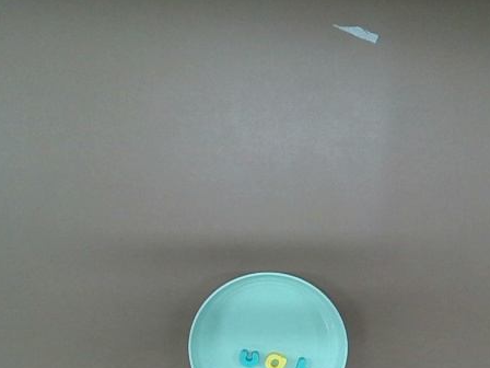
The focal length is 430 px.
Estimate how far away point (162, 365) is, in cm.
55.6
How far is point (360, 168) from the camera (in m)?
0.522
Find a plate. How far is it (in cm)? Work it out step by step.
Position in the image: (268, 337)
Endpoints: (188, 347), (347, 347)
Apparent span = 347 - 188 = 159 px
Physical span ≈ 19.8 cm
Distance from the camera = focal length · physical span / apparent span = 430 · 19.8 / 159 = 53.5 cm
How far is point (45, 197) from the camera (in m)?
0.517
